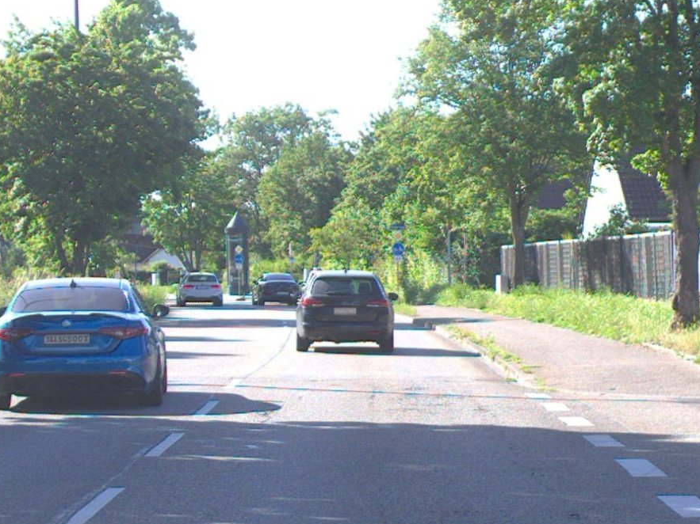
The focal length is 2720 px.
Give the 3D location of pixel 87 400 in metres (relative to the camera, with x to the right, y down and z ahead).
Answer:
(-2.74, 1.45, 28.43)

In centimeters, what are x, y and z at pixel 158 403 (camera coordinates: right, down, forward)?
(-219, 161, 3106)

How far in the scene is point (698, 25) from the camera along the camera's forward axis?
43.5 metres

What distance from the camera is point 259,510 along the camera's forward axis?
1737 cm

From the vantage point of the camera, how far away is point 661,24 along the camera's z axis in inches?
1590

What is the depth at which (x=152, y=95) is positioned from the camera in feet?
258

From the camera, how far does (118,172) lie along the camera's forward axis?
77.9m

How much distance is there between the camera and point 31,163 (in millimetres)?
79393

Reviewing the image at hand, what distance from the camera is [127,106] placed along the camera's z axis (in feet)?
258

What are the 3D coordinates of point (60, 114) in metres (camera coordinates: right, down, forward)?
(-8.35, -4.24, 78.49)

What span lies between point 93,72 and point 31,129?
2768 mm

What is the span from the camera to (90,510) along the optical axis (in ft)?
57.3

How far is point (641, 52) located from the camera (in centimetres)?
4297
